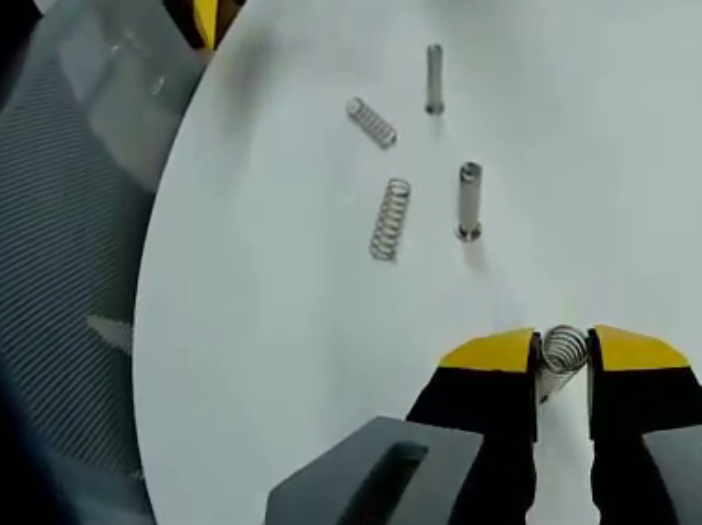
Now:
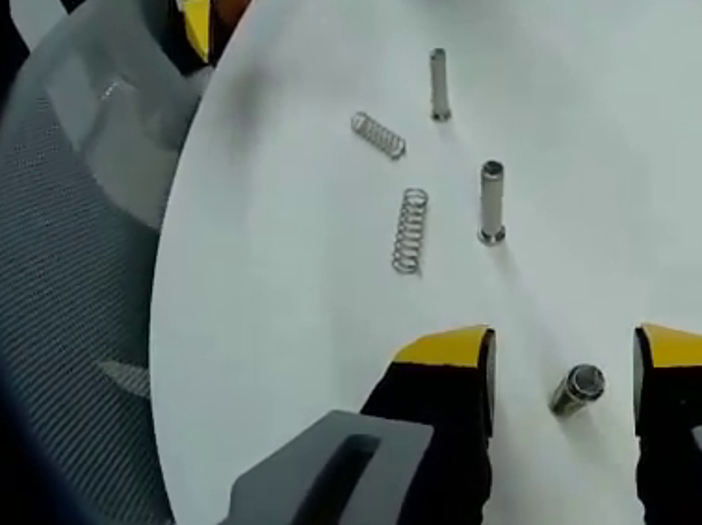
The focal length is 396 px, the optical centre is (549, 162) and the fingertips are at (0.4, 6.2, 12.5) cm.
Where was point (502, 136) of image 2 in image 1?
[491, 132]
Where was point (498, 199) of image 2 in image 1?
[475, 198]
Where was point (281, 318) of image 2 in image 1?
[263, 295]
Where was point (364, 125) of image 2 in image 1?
[359, 110]
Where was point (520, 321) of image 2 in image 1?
[488, 317]
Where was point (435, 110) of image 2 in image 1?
[429, 103]
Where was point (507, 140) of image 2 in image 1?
[496, 136]
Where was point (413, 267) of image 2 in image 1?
[389, 255]
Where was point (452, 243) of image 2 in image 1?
[429, 235]
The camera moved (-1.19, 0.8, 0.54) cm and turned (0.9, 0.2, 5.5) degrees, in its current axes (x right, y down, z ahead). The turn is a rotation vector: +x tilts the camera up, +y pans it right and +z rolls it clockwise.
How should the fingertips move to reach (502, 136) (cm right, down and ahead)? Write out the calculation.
In image 1: (491, 132)
Lens distortion: small
With the camera's turn undone = (491, 132) rotated by (-0.9, -0.2, -5.5) degrees = (487, 144)
Disparity in x = 487 - 502 = -15 px
Pixels from centre = 487 - 549 = -62 px
Depth = (focal length · move right - pixels from centre · move ahead) / disparity = (396 · (-1.19) - (-62) · 0.54) / (-15) = (-471.24 - (-33.48)) / (-15) = -437.76 / (-15) = 29.2 cm
Right of the camera = (x - centre x) · depth / focal length = (502 - 549) · 29.2 / 396 = -3.5 cm
Down from the camera = (y - centre y) · depth / focal length = (136 - 162) · 29.2 / 396 = -1.9 cm
From the fingertips = (right, down, depth) - fingertips = (-3.5, -1.9, 29.2) - (0.4, 6.2, 12.5) = (-3.9, -8.1, 16.7) cm
If I closed now, would that point be between the fingertips? no
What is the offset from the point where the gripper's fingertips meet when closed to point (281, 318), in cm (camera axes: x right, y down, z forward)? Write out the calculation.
In image 1: (263, 295)
Lens distortion: too large to triangulate
Depth by eye ≈ 16.9 cm
Right of the camera ≈ -14.8 cm
Down from the camera ≈ 8.6 cm
From the fingertips = (right, down, depth) - fingertips = (-14.8, 8.6, 16.9) - (0.4, 6.2, 12.5) = (-15.2, 2.4, 4.4) cm
If I closed now, would that point be between the fingertips? no
